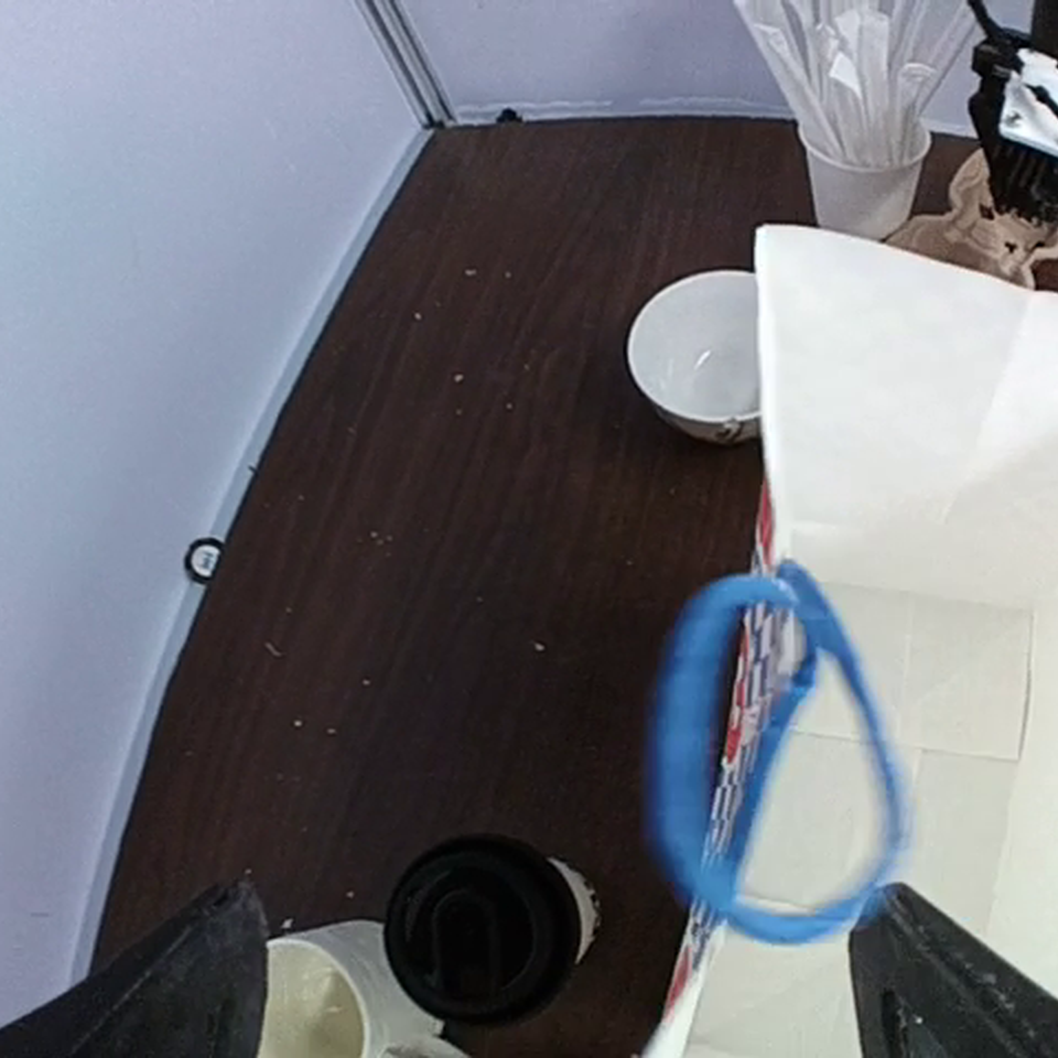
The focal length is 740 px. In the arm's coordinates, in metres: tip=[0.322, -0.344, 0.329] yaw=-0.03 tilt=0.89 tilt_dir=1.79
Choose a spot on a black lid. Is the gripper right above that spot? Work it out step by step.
Black lid: at (481, 935)
Where the gripper would land: (730, 883)
Gap right in the picture ≈ -0.093 m
Gap up in the picture ≈ -0.020 m
Picture right, in the arm's axes = (cos(yaw), sin(yaw)) = (cos(-0.03), sin(-0.03)) = (1.000, -0.030)
Picture up, in the arm's axes = (-sin(yaw), cos(yaw)) = (0.030, 1.000)
Move = gap right × picture right + gap up × picture up = -0.093 × (1.000, -0.030) + (-0.020) × (0.030, 1.000) = (-0.094, -0.017) m
Goal = tip + move = (0.322, -0.344) + (-0.094, -0.017) = (0.228, -0.361) m
Length of the move = √((-0.094)² + (-0.017)²) = 0.096 m
Lined up (within 0.02 m)? 0.096 ≥ 0.02, so no
